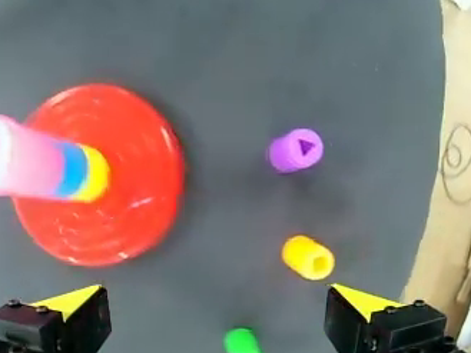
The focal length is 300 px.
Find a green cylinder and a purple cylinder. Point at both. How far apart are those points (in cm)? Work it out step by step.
Green cylinder: at (242, 352), depth ≈ 24.0 cm
Purple cylinder: at (297, 150), depth ≈ 23.9 cm
Gap in the image plane ≈ 18.2 cm
Depth gap = 24.0 − 23.9 = 0.1 cm
Straight-line distance = √(gap in the image plane² + depth gap²) = √(18.2² + 0.1²) = 18.2 cm
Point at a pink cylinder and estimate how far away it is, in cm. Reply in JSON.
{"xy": [7, 159], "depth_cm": 10.1}
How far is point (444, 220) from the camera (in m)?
1.107
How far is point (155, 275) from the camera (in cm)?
27.6
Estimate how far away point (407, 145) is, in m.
0.299
